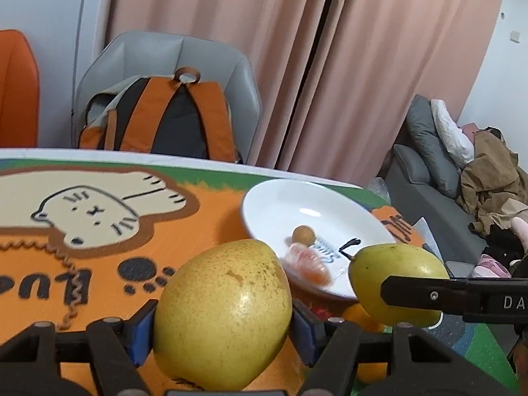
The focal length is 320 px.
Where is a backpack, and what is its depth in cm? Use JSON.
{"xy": [156, 114], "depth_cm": 66.0}
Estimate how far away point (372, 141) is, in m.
1.830
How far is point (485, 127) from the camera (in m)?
1.796
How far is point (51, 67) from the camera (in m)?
0.793
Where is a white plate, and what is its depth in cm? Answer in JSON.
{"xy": [276, 206], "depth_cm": 39.3}
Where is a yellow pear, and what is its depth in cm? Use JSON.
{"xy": [224, 310], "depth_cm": 11.2}
